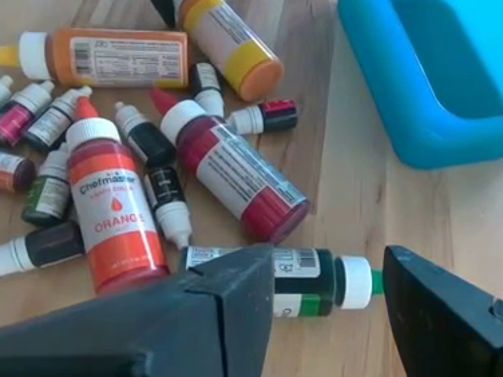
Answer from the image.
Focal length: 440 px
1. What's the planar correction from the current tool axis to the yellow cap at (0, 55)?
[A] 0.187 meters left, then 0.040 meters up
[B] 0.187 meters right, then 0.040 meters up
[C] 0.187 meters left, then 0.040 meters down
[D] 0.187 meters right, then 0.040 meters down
[A] 0.187 meters left, then 0.040 meters up
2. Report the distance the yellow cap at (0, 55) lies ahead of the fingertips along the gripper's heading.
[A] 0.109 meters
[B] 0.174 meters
[B] 0.174 meters
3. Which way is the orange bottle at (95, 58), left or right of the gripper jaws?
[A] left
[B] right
[A] left
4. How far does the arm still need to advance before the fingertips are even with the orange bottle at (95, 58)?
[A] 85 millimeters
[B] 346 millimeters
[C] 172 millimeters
[C] 172 millimeters
